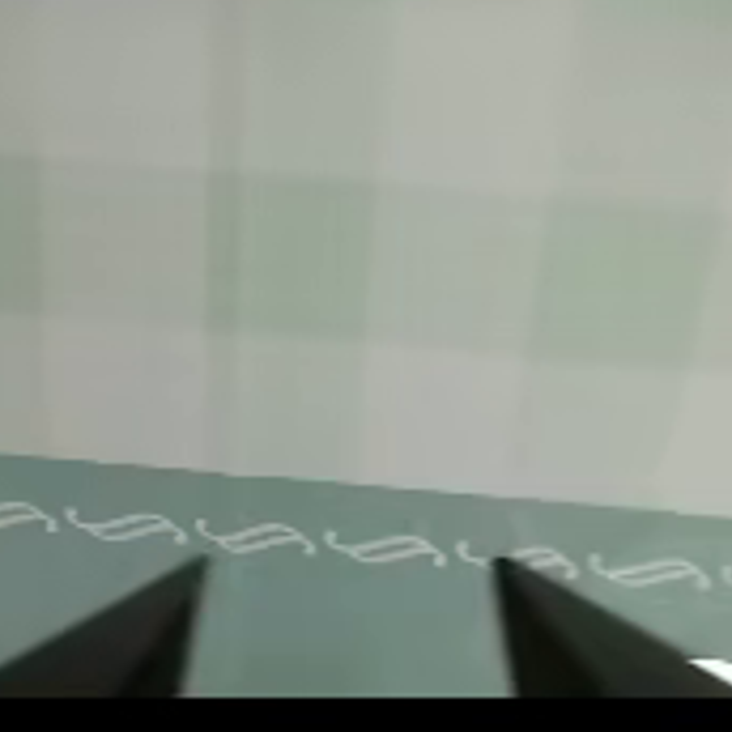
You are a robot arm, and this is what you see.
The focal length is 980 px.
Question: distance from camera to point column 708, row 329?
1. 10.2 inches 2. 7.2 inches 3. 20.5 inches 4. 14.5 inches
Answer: 1

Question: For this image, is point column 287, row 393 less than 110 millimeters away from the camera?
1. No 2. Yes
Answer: 1

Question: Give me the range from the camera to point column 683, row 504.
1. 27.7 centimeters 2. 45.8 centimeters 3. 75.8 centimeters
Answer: 1

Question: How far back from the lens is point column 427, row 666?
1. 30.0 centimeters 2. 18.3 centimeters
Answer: 1

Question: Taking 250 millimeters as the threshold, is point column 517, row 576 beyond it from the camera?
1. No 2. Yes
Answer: 1

